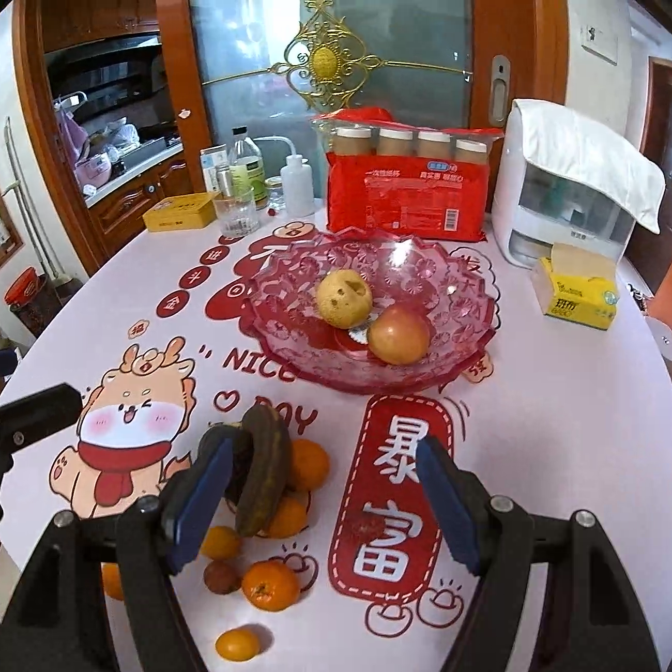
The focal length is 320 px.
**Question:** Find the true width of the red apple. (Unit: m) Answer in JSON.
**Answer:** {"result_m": 0.062}

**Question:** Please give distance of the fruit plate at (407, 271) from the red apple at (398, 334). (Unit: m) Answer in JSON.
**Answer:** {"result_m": 0.147}

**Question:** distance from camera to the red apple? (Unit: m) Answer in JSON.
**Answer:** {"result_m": 0.304}

